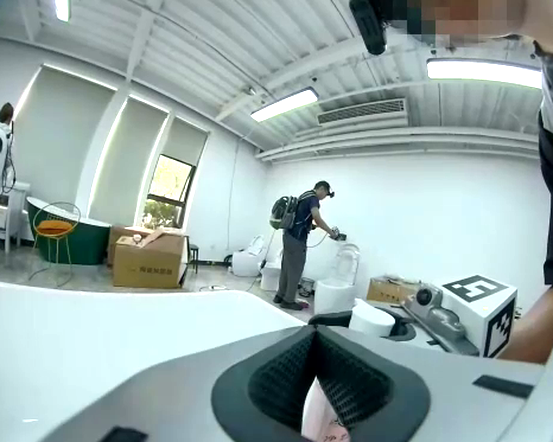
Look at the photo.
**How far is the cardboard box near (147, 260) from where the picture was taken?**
Measured from the camera, the cardboard box near (147, 260) is 6.2 ft away.

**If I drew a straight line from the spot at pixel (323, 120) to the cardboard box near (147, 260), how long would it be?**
The cardboard box near (147, 260) lies at a distance from the spot at pixel (323, 120) of about 10.1 ft.

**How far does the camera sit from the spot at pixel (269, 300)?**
The spot at pixel (269, 300) lies at roughly 7.8 ft from the camera.

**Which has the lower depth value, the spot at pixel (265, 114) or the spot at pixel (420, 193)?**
Measured from the camera, the closer of the spot at pixel (265, 114) and the spot at pixel (420, 193) is the spot at pixel (420, 193).

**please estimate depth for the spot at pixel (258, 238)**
The image puts the spot at pixel (258, 238) at a depth of 12.8 ft.

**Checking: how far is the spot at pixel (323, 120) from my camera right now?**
In this image, the depth of the spot at pixel (323, 120) is roughly 8.5 ft.

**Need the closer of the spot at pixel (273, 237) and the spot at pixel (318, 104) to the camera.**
Depth-wise, of the spot at pixel (273, 237) and the spot at pixel (318, 104), the nearer is the spot at pixel (318, 104).

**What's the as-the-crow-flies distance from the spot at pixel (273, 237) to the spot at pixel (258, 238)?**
In the real scene, the spot at pixel (273, 237) and the spot at pixel (258, 238) are separated by 1.1 ft, point to point.

